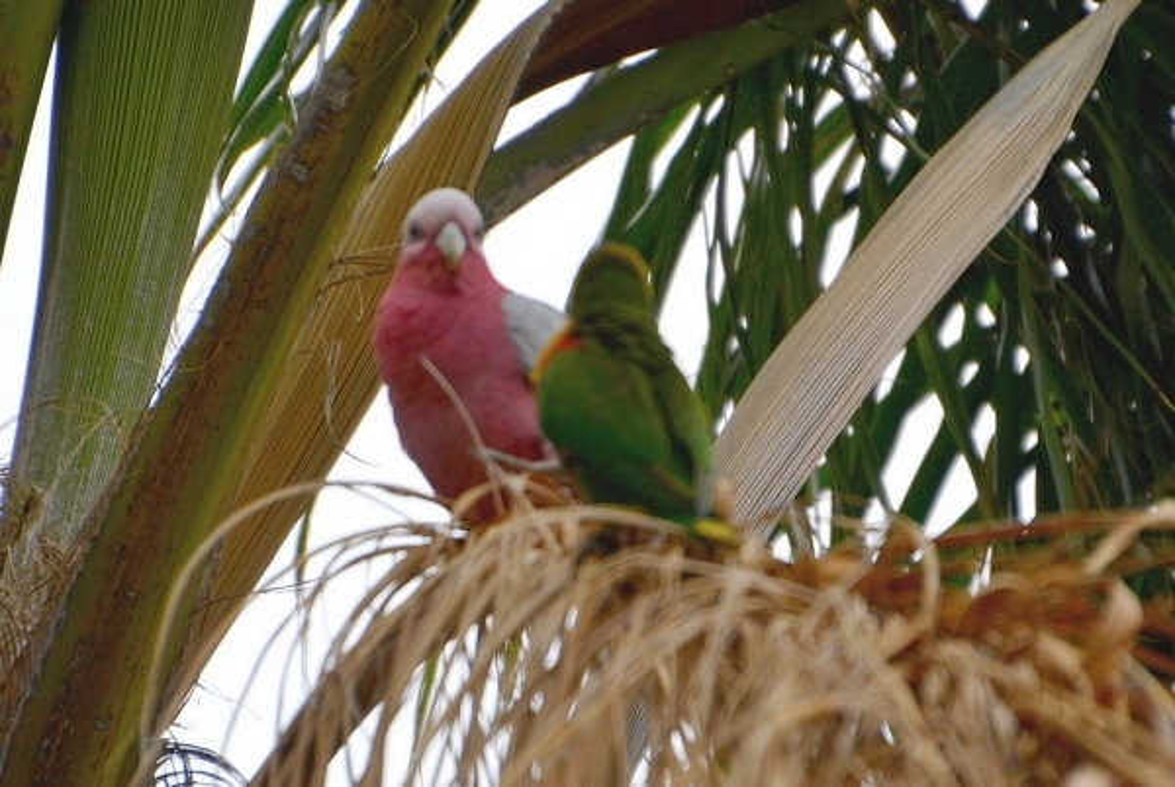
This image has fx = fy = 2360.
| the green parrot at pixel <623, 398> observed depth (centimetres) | 146.3 |
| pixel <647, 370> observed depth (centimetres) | 151.2 |
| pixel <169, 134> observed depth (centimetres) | 171.7 |
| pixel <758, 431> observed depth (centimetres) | 141.4 |
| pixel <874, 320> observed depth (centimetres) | 137.8 |
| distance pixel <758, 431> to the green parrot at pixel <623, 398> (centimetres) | 9.6 |
